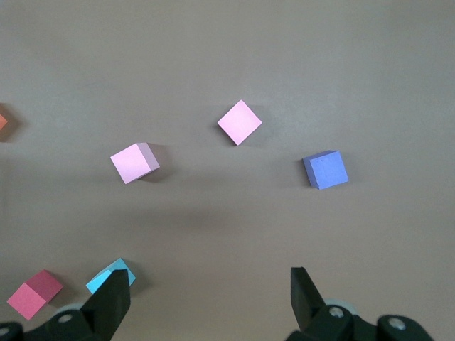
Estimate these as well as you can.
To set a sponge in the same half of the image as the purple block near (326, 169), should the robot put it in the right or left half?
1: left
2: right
2
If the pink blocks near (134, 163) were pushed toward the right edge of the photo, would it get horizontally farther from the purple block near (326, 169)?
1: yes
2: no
2
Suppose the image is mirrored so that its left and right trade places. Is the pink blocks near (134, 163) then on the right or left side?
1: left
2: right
2
